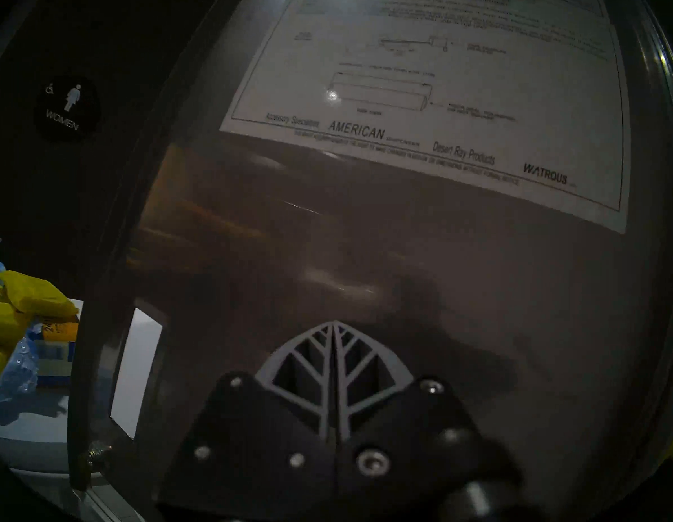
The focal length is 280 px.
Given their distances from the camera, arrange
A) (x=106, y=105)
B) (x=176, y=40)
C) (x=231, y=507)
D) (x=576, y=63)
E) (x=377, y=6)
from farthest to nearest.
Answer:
(x=176, y=40)
(x=106, y=105)
(x=377, y=6)
(x=576, y=63)
(x=231, y=507)

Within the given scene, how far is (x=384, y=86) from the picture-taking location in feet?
0.534

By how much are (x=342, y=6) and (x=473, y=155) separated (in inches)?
6.44

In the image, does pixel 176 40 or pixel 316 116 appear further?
pixel 176 40

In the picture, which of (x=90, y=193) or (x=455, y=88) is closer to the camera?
(x=455, y=88)

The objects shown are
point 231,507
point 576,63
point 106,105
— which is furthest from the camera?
point 106,105

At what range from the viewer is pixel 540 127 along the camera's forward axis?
0.423 ft

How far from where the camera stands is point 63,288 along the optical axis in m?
1.049

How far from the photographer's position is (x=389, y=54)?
164 millimetres

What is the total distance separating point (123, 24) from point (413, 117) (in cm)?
158.8

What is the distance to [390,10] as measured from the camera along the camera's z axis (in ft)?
0.553

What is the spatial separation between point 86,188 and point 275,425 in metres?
1.518

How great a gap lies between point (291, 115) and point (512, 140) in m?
0.139

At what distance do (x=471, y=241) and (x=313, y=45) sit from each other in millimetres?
181

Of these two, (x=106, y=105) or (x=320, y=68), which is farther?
(x=106, y=105)

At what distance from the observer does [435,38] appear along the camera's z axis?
0.155 meters

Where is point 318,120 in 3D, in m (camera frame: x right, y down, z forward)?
(-0.012, -0.092, 0.174)

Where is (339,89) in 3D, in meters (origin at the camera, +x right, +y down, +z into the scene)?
(0.002, -0.115, 0.173)

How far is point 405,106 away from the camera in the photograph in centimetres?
15.7

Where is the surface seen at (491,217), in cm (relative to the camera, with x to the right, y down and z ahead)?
(7.9, -2.2, 13.4)

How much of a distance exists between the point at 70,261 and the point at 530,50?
5.343 ft

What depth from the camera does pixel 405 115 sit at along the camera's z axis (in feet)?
0.512

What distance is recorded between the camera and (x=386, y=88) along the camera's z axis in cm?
16.2
